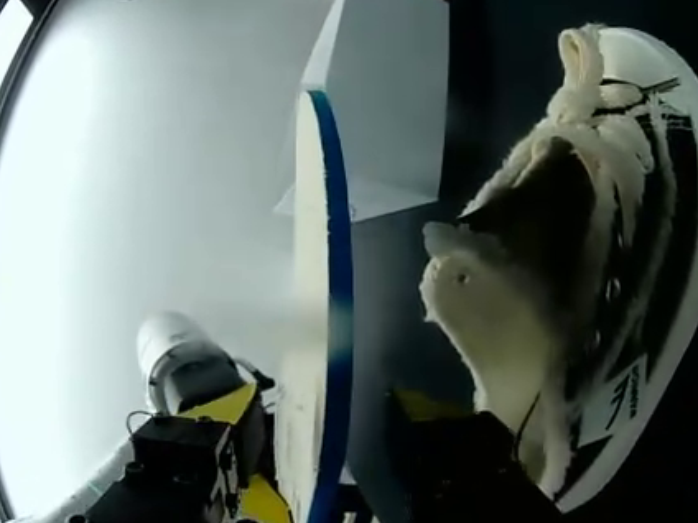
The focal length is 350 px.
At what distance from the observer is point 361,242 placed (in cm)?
56.0

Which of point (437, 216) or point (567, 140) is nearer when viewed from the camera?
point (567, 140)

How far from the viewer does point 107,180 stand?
125.3cm

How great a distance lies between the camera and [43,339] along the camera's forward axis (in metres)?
1.17

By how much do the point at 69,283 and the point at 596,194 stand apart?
177.0 cm

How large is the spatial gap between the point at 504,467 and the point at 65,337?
1.82 m

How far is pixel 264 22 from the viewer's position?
133.9 cm

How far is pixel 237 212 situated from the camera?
4.675 ft

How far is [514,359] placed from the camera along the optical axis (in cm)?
14.9

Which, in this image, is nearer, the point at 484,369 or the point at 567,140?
the point at 567,140

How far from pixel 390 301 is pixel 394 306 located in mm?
15

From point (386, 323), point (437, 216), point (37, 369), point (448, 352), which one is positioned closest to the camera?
point (448, 352)

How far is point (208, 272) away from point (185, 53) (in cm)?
104.8

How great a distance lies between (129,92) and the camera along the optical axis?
4.080ft

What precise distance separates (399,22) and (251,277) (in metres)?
1.27

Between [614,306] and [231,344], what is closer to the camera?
[614,306]

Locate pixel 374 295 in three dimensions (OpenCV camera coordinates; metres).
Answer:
(0.035, 0.046, 0.473)

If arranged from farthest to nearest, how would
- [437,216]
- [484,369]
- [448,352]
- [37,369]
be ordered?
[37,369], [437,216], [448,352], [484,369]

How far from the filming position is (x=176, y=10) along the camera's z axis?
4.062ft

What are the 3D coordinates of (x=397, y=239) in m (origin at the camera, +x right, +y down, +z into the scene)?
(0.061, -0.028, 0.434)

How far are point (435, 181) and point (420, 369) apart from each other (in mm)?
192

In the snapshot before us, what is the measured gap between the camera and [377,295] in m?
0.46

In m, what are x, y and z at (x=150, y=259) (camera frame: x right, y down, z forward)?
(-0.857, -0.013, 1.334)
